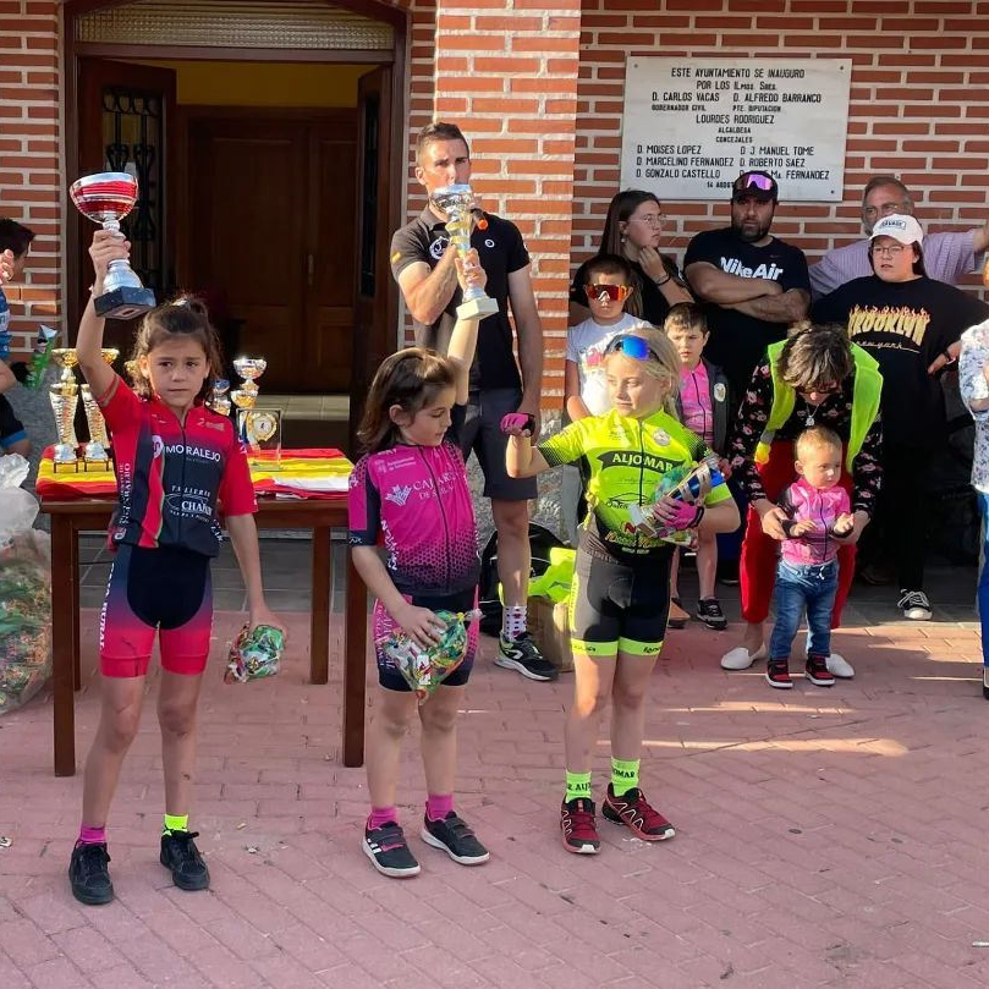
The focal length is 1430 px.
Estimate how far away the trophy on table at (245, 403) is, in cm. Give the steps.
Endpoints: (242, 355), (264, 448)
Physical size ~ 34.2 cm
Size in pixels = sqrt((264 - 242)**2 + (448 - 355)**2) = 96 px
Distance = focal length * physical size / size in pixels = 1430 * 34.2 / 96 = 509.4 cm
